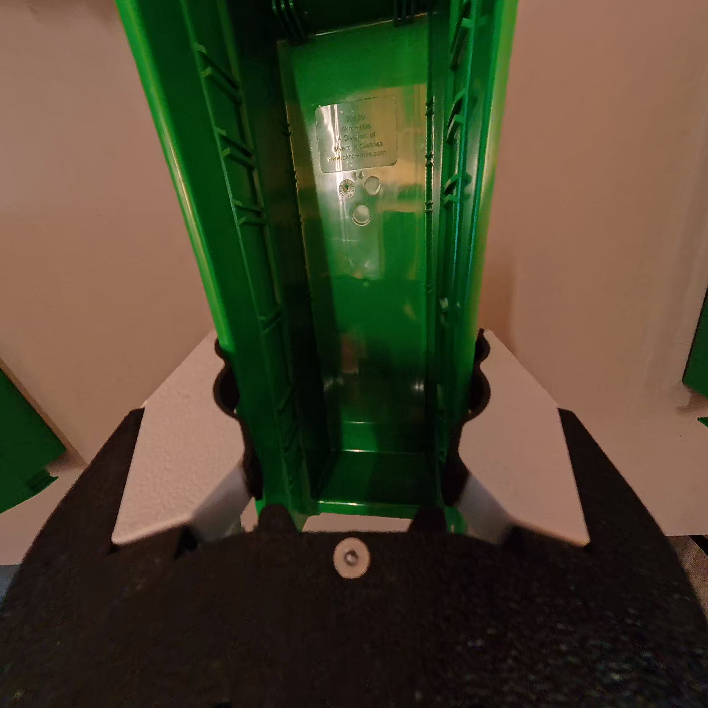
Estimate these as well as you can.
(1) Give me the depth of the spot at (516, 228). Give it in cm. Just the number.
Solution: 21.7
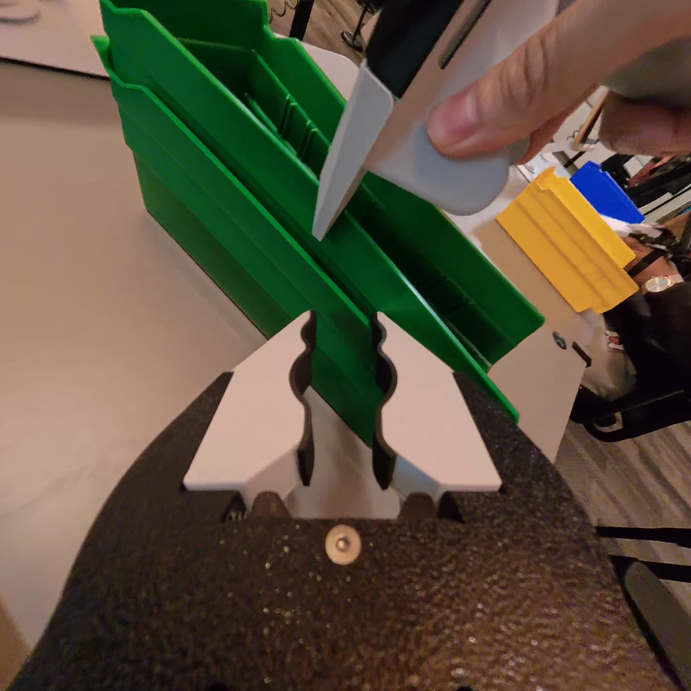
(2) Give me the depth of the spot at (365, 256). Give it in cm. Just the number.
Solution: 13.9
